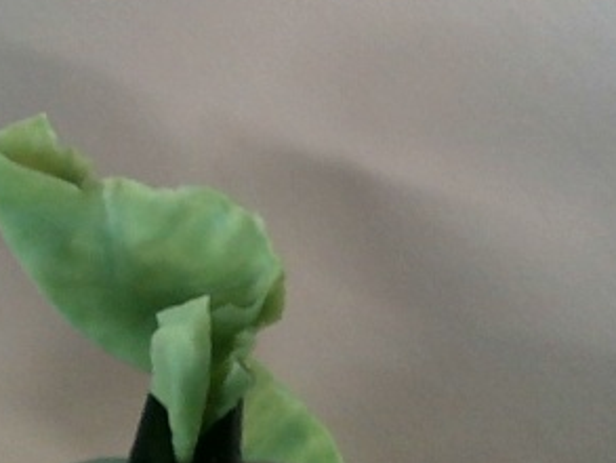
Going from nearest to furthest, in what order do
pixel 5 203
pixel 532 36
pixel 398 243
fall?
pixel 5 203
pixel 532 36
pixel 398 243

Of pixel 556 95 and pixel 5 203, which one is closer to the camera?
pixel 5 203

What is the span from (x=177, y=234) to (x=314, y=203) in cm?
9.0

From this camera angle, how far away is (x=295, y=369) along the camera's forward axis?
0.26m

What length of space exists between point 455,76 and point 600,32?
0.126ft

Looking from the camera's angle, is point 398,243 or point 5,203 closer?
point 5,203

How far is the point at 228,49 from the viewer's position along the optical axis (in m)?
0.22

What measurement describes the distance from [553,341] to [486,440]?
0.125 feet

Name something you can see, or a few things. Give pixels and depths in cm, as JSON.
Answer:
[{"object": "lettuce", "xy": [133, 262], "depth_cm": 14.9}]

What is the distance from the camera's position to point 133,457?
0.446 feet

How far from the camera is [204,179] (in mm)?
235

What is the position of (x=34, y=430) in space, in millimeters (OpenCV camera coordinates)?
(-90, 65, 269)

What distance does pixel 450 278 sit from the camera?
24.1 cm

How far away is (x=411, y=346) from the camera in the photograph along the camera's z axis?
0.25 metres

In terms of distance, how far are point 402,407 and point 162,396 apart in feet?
0.43

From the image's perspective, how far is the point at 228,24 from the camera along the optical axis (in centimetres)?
21.8

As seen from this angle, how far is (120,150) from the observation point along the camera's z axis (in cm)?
23.3

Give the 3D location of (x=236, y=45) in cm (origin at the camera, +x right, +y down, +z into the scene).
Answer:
(-2.0, -5.1, 22.0)
